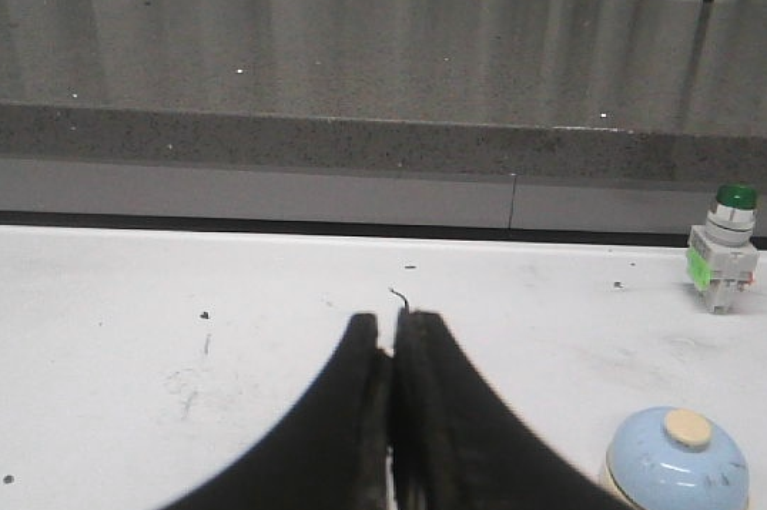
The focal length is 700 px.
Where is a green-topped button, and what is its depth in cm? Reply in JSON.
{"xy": [724, 247], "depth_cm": 44.6}
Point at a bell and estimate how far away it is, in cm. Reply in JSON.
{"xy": [679, 477], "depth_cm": 29.5}
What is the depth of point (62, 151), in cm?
50.7
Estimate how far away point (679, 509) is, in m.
0.293
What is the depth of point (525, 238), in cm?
54.9
